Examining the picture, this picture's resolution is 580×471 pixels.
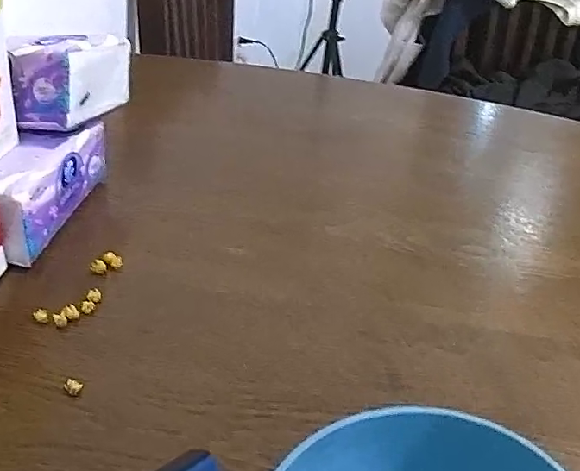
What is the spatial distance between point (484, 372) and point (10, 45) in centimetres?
43.9

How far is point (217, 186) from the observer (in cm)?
57.3

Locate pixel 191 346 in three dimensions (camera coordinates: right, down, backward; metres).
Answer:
(-0.065, 0.070, -0.412)

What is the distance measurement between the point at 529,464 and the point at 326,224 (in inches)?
11.93

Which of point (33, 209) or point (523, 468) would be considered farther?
point (33, 209)

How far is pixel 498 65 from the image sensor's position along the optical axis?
1.48 m

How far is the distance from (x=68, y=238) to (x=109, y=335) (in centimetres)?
11.8

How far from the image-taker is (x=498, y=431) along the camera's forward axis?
10.91 inches

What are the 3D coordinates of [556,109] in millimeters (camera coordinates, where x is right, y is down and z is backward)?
(608, -305, -1400)

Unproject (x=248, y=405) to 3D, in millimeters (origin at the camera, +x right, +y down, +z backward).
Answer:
(-27, 100, -375)

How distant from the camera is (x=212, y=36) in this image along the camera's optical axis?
1200 millimetres

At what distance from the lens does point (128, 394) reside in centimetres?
37.5

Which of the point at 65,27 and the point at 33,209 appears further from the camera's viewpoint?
the point at 65,27

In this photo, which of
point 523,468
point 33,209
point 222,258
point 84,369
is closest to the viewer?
point 523,468

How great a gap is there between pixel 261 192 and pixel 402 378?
0.23 meters

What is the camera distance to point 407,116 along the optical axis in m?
0.74

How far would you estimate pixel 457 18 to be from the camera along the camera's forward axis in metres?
1.39

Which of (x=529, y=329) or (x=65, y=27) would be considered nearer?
(x=529, y=329)

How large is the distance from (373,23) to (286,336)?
1.65 m

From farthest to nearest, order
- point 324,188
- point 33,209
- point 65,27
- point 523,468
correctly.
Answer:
point 65,27 > point 324,188 > point 33,209 > point 523,468

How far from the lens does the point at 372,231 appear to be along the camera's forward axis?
535 mm

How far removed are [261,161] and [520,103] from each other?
3.172ft

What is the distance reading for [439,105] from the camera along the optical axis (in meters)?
0.78
